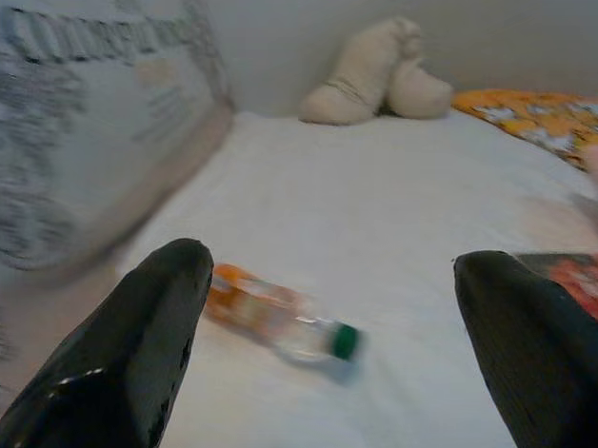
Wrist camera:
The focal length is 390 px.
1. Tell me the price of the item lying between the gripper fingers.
I can't tell its price from the photo.
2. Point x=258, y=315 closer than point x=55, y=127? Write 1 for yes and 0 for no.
1
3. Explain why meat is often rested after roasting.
Resting lets the juices settle back through the meat, so less runs out when it is cut.
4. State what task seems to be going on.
The gripper seems to be reaching down to pick up the bottle lying on the white surface.
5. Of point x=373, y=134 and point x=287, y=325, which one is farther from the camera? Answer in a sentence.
Comparing point x=373, y=134 and point x=287, y=325, the more distant object is point x=373, y=134.
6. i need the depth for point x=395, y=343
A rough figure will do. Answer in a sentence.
Relative to the camera, point x=395, y=343 sits at a depth of 374mm.
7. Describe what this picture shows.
A blurry view between two dark gripper fingers shows a clear and orange bottle with a green cap lying on a white surface, with a printed fabric-like item at the left, a beige stuffed-looking object at the back, and patterned orange and red items at the right.
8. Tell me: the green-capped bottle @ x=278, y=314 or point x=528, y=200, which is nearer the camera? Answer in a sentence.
In the depth comparison of the green-capped bottle @ x=278, y=314 and point x=528, y=200, the closer one is the green-capped bottle @ x=278, y=314.
